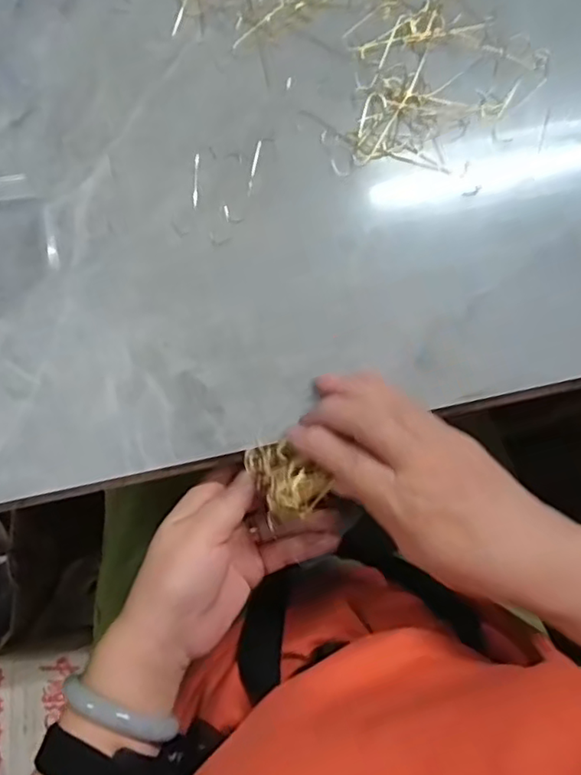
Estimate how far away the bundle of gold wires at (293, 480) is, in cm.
34.4
